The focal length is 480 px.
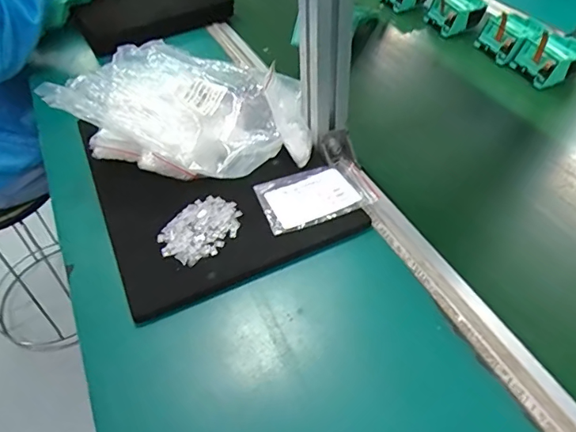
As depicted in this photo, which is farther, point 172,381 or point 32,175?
point 32,175

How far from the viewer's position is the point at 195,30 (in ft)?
2.932

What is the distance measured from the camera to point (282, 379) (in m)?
0.396

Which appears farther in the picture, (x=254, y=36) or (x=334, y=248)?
(x=254, y=36)

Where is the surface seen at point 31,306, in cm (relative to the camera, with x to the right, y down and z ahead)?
(-72.7, 25.7, 136.3)

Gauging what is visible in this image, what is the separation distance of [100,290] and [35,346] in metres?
0.985

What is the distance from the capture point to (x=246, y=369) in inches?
15.64

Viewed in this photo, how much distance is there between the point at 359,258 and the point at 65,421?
1.278 meters

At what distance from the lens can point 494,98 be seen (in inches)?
25.75

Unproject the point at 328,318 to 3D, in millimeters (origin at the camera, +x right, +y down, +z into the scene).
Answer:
(36, 90, 425)

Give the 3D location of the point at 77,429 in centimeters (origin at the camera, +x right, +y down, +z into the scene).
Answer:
(-61.3, 62.0, 140.0)

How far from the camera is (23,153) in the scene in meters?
0.888

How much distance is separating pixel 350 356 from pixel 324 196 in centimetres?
18.0

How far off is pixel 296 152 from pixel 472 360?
281 mm

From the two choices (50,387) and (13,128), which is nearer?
(13,128)

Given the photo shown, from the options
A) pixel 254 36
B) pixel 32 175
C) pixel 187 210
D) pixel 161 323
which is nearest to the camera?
pixel 161 323

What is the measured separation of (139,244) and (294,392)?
0.215 m

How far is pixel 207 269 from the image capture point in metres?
0.469

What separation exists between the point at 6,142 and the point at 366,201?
2.250 feet

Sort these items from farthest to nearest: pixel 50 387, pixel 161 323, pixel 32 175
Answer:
1. pixel 50 387
2. pixel 32 175
3. pixel 161 323

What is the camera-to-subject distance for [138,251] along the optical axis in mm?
483

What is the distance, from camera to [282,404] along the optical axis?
1.280ft

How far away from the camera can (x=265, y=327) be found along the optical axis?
418mm
